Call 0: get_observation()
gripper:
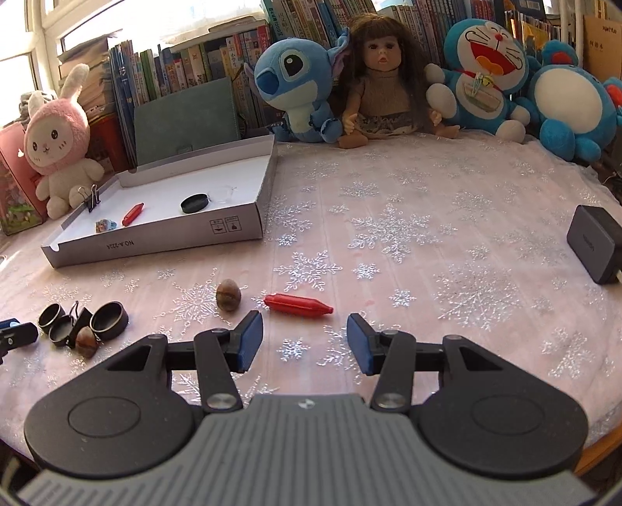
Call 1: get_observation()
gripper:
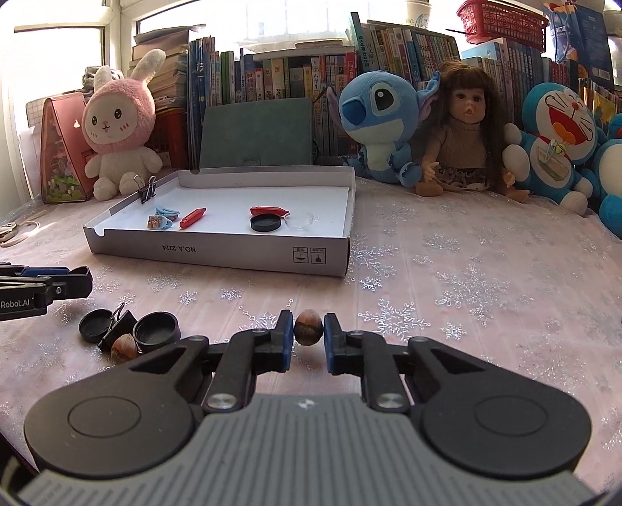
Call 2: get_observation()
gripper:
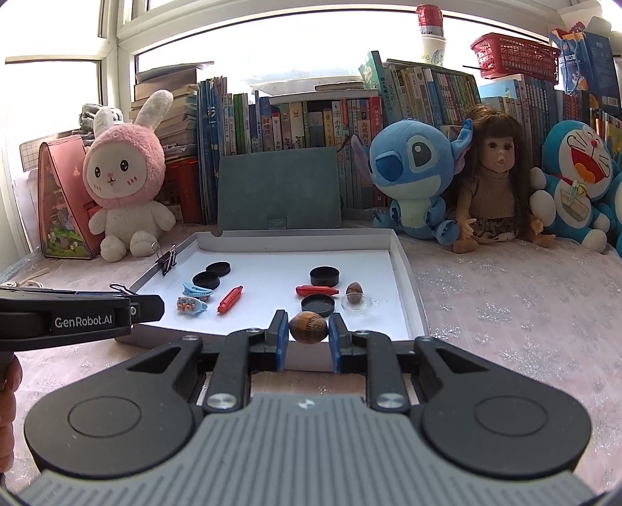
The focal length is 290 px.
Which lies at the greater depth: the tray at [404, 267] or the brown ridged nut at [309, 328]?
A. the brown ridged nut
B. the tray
B

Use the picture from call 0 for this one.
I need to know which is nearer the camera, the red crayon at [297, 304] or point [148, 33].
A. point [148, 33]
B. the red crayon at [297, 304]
B

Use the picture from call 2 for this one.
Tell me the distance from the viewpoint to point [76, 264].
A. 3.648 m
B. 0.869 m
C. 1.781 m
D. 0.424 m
D

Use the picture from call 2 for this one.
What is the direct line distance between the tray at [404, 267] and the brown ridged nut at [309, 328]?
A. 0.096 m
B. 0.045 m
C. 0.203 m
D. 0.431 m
C

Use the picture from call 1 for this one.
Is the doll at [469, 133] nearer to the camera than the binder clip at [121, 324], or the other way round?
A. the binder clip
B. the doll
A

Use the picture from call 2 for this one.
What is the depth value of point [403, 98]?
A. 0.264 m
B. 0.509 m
B

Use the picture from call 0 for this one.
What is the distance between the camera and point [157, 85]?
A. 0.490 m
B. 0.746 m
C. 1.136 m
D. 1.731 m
A

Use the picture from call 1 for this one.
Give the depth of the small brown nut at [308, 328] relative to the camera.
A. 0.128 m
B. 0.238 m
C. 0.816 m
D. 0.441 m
A

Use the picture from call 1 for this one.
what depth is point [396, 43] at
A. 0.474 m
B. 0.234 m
A

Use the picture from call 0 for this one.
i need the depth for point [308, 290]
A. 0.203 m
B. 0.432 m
A

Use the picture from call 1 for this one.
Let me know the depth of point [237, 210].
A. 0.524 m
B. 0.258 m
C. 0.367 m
C

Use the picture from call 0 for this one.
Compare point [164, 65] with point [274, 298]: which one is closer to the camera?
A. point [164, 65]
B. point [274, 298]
B

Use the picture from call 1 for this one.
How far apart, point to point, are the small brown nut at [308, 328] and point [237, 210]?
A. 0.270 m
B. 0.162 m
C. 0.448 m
A

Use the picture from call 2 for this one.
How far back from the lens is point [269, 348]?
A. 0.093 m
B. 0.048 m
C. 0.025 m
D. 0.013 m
A

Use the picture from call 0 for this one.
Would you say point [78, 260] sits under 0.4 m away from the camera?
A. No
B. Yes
B

